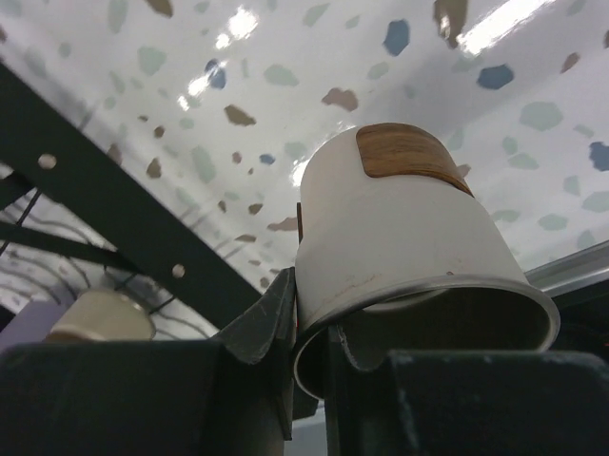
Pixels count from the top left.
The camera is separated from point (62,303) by 407 millimetres.
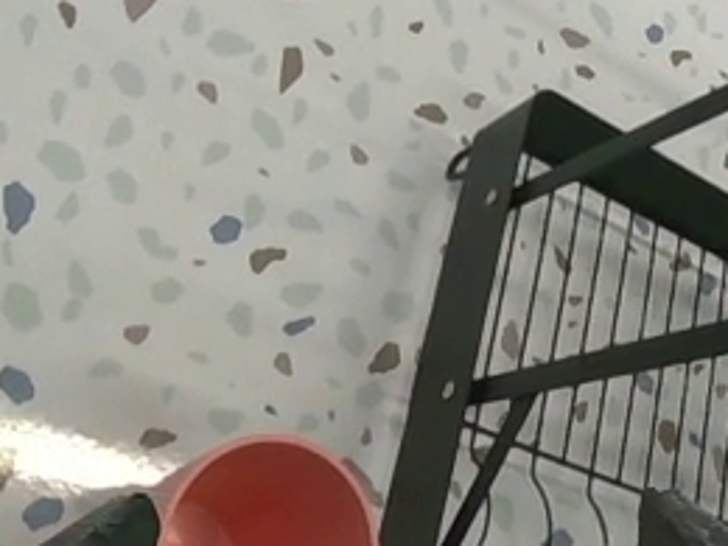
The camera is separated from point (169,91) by 502 millimetres.
